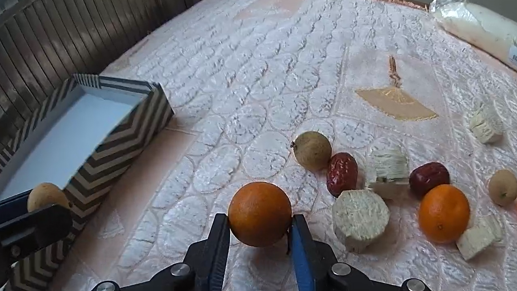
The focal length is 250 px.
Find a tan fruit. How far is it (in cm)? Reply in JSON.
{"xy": [312, 148], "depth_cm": 14.6}
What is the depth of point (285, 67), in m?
0.238
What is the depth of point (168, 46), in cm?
34.1
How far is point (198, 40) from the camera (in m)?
0.331
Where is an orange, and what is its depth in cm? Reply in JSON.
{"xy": [445, 212], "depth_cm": 9.9}
